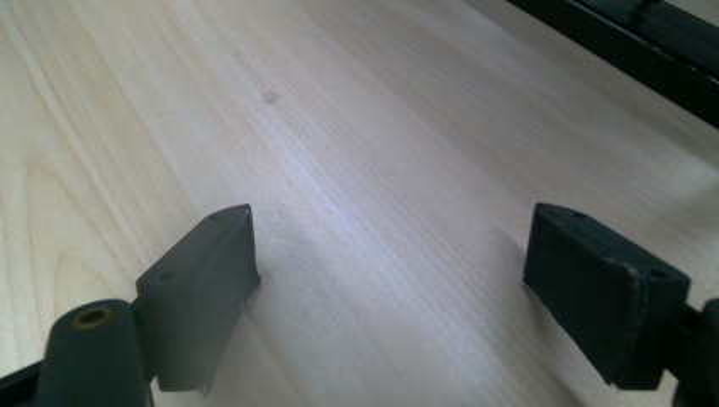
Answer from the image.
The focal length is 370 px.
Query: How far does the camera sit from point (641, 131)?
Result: I'd say 12.7 centimetres.
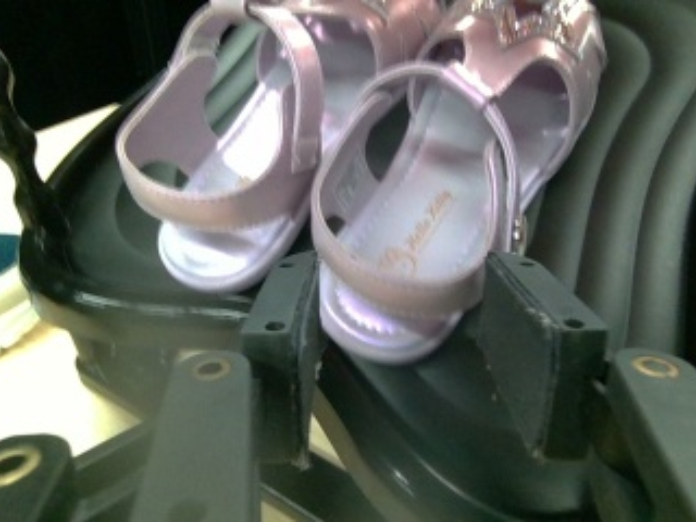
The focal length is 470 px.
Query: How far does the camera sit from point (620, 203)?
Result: I'd say 18.5 centimetres.
